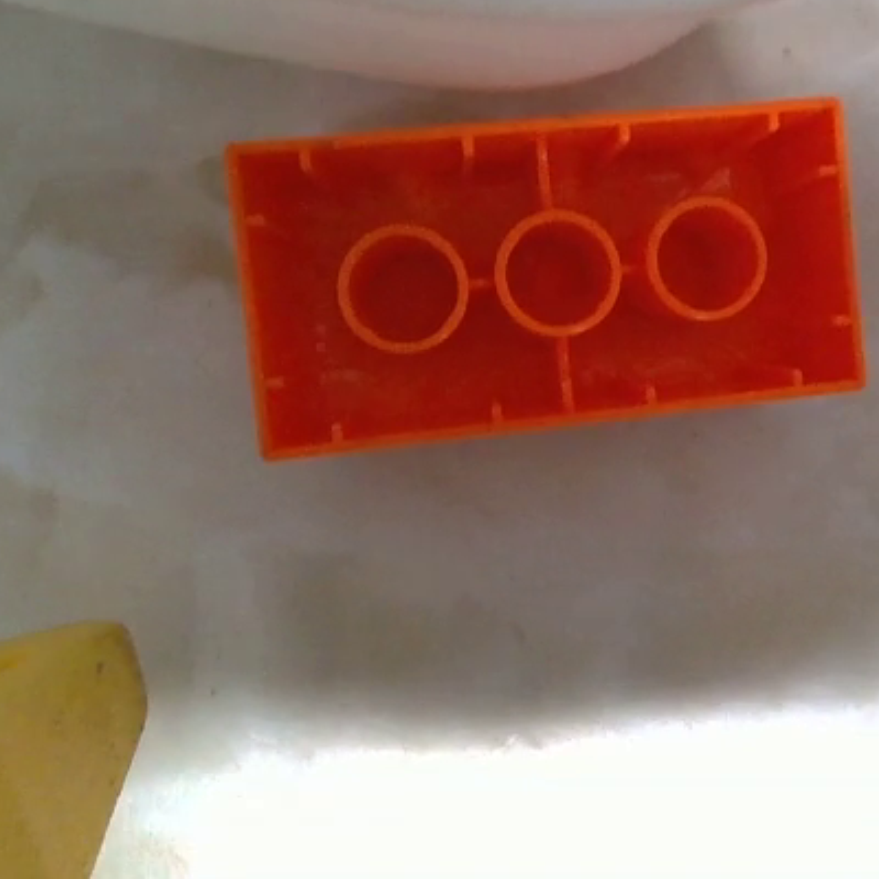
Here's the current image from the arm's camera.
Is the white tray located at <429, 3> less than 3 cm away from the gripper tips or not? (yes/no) No
